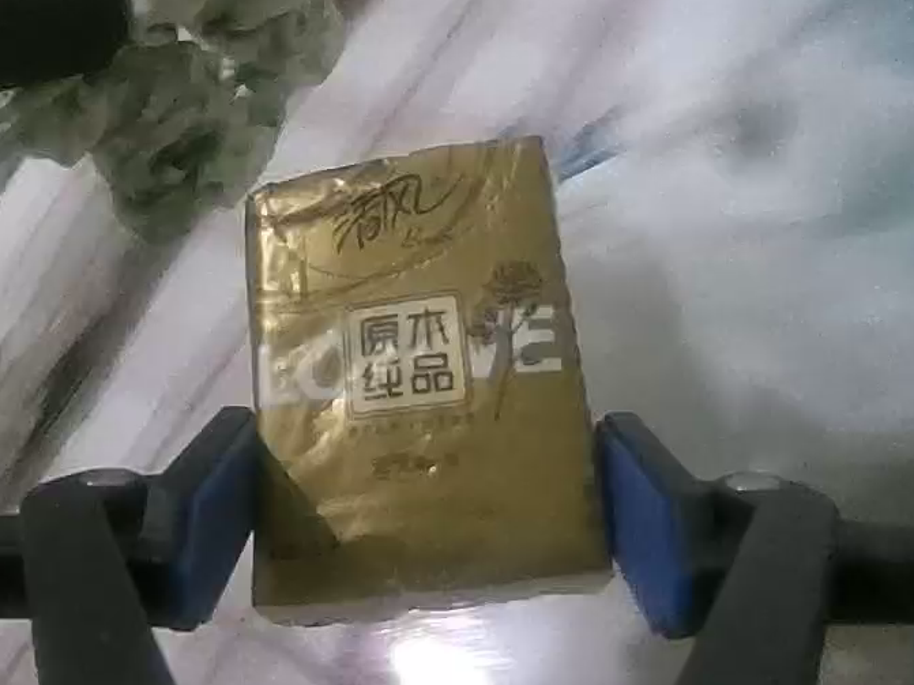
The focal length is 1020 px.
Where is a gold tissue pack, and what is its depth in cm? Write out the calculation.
Pixel: (412, 326)
Edges: (256, 400), (577, 357)
Size in the image = √((577 - 256)² + (400 - 357)²) = 324 px
True size ≈ 4.2 cm
Depth = focal length × true size / size in the image = 1020 × 4.2 / 324 = 13.2 cm
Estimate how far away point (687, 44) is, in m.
0.27
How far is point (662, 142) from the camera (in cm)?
25.4
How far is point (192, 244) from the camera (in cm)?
45.2
